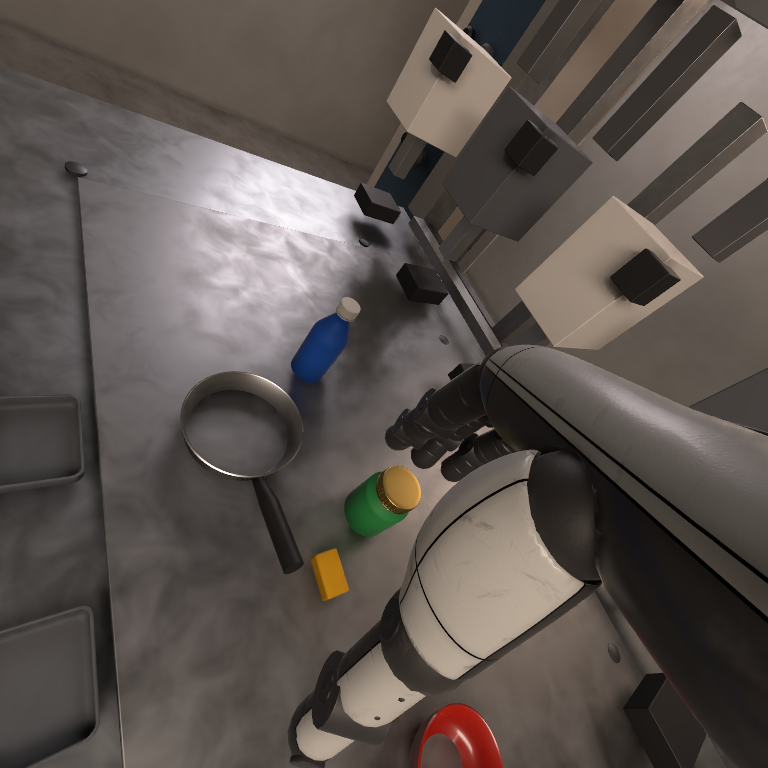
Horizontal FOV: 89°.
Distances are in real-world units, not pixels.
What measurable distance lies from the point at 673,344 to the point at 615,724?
2.300 metres

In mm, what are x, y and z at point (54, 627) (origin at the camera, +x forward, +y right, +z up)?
(325, -273, -202)

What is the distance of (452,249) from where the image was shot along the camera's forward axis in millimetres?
823

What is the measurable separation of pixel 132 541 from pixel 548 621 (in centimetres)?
41.6

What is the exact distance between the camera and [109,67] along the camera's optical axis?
90.39 inches

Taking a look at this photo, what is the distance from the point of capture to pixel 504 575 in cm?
9.5

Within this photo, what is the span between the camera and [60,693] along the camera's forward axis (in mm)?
307

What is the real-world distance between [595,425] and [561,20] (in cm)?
107.2

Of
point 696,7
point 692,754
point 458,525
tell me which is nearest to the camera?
point 458,525

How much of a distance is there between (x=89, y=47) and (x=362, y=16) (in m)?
1.641

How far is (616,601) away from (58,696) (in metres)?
0.425

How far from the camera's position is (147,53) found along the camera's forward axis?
232.8 cm

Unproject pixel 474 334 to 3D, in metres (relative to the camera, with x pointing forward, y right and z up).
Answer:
(0.940, 0.217, 0.119)

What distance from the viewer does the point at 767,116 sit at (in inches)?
77.18

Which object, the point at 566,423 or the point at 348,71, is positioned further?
the point at 348,71

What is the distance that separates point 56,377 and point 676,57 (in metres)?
1.030

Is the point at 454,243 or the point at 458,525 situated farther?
the point at 454,243

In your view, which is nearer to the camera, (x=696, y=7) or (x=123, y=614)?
(x=123, y=614)

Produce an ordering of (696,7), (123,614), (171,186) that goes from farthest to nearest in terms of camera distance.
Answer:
(696,7) → (171,186) → (123,614)

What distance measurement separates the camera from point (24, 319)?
1.490ft

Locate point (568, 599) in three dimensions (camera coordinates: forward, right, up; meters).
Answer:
(0.094, 0.044, -0.052)

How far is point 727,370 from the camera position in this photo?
2102 mm

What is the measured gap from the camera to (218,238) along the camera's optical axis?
27.29 inches
